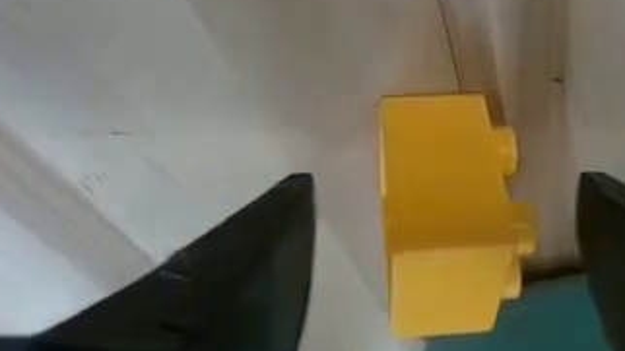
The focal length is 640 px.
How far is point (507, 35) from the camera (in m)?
0.112
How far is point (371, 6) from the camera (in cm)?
10.5
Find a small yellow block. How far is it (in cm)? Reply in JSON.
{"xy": [457, 229], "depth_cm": 9.9}
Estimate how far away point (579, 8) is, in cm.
10.8
